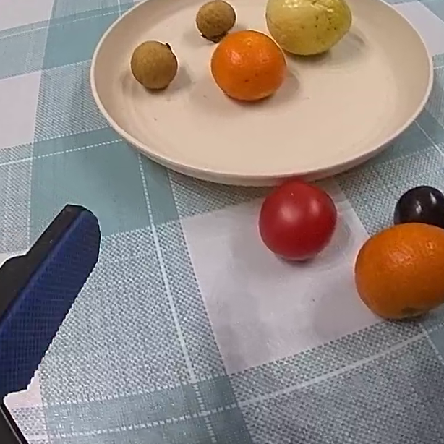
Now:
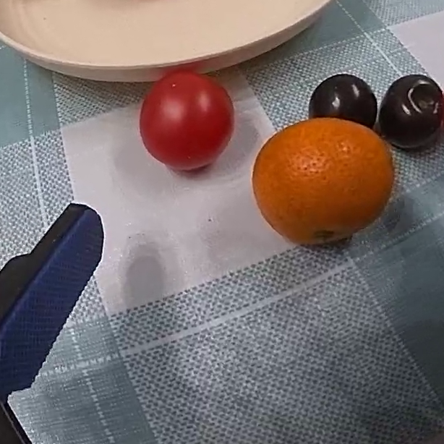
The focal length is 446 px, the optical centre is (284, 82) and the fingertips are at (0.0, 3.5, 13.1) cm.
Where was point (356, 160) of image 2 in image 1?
[439, 255]
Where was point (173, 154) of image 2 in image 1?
[289, 249]
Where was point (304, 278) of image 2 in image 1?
[388, 345]
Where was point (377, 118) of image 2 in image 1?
out of view
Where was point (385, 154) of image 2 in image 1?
out of view
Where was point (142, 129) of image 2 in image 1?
[261, 227]
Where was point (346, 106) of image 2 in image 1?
[426, 212]
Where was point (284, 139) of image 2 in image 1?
[384, 240]
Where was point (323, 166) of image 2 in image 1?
[415, 260]
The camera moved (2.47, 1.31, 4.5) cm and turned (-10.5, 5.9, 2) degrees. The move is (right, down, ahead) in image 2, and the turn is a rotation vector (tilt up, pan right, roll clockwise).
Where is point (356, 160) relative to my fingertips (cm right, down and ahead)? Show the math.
Same point in image 1: (439, 255)
Lens distortion: too large to triangulate
Depth by eye ≈ 13.9 cm
Right of the camera = (x − centre x) × depth / focal length = (356 − 284) × 13.9 / 446 = 2.2 cm
Down from the camera = (y − centre y) × depth / focal length = (160 − 82) × 13.9 / 446 = 2.4 cm
Offset = (right, down, depth) − fingertips = (2.2, 2.4, 13.9) − (0.0, 3.5, 13.1) = (2.2, -1.1, 0.8) cm
If I closed now, would that point be between the fingertips? maybe
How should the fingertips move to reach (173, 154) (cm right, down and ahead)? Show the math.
Same point in image 1: (289, 249)
Lens distortion: small
Without the rotation = (289, 249) rotated by (10.5, -5.9, -2) degrees = (248, 162)
Disparity in x = 248 − 173 = 75 px
Pixels from centre = 248 − 284 = -36 px
Depth = (focal length × move right − pixels from centre × move ahead) / disparity = (446 × 2.47 − (-36) × 4.5) / 75 = (1101.62 − (-162)) / 75 = 1263.62 / 75 = 16.8 cm
Right of the camera = (x − centre x) × depth / focal length = (173 − 284) × 16.8 / 446 = -4.2 cm
Down from the camera = (y − centre y) × depth / focal length = (154 − 82) × 16.8 / 446 = 2.7 cm
Offset = (right, down, depth) − fingertips = (-4.2, 2.7, 16.8) − (0.0, 3.5, 13.1) = (-4.2, -0.8, 3.7) cm
If I closed now, would that point be between the fingertips? no
